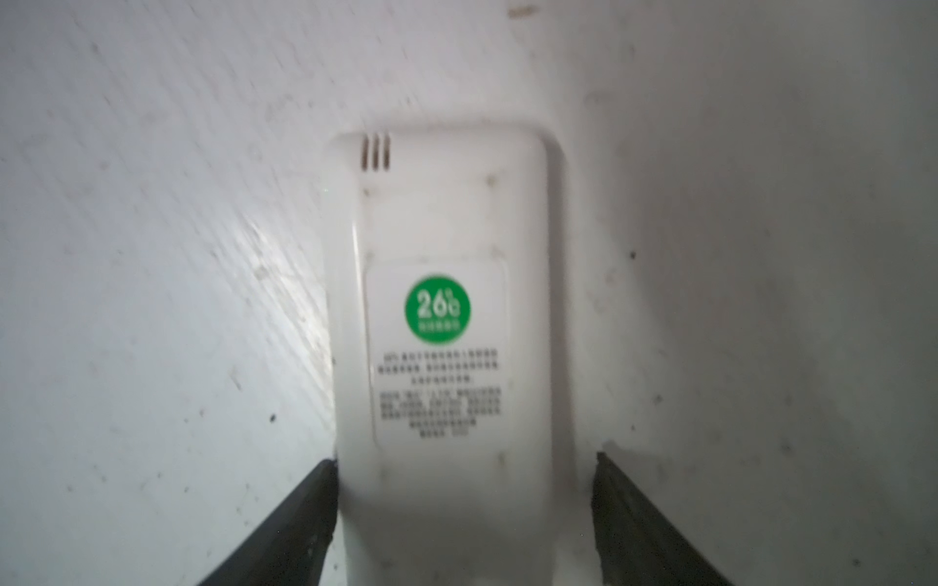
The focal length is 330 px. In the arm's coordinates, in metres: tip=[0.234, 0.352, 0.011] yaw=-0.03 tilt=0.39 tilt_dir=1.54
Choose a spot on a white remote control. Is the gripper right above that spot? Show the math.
White remote control: at (442, 227)
Where the gripper would land: (463, 475)
Gap right in the picture: about -0.004 m
Gap up in the picture: about 0.064 m
Picture right, in the arm's axes = (cos(yaw), sin(yaw)) = (cos(-0.03), sin(-0.03)) = (1.000, -0.030)
Picture up, in the arm's axes = (-sin(yaw), cos(yaw)) = (0.030, 1.000)
Move = gap right * picture right + gap up * picture up = -0.004 * (1.000, -0.030) + 0.064 * (0.030, 1.000) = (-0.002, 0.064) m
New position = tip + move = (0.234, 0.352) + (-0.002, 0.064) = (0.232, 0.416) m
Distance to move = sqrt((-0.002)^2 + 0.064^2) = 0.064 m
Lined up (within 0.02 m)? 0.064 >= 0.02, so no
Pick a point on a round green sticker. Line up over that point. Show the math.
Round green sticker: at (437, 308)
Where the gripper would land: (463, 475)
Gap right in the picture: about -0.005 m
Gap up in the picture: about 0.047 m
Picture right, in the arm's axes = (cos(yaw), sin(yaw)) = (cos(-0.03), sin(-0.03)) = (1.000, -0.030)
Picture up, in the arm's axes = (-sin(yaw), cos(yaw)) = (0.030, 1.000)
Move = gap right * picture right + gap up * picture up = -0.005 * (1.000, -0.030) + 0.047 * (0.030, 1.000) = (-0.004, 0.047) m
New position = tip + move = (0.234, 0.352) + (-0.004, 0.047) = (0.230, 0.399) m
Distance to move = sqrt((-0.004)^2 + 0.047^2) = 0.047 m
Already lined up (within 0.02 m)? 0.047 >= 0.02, so no
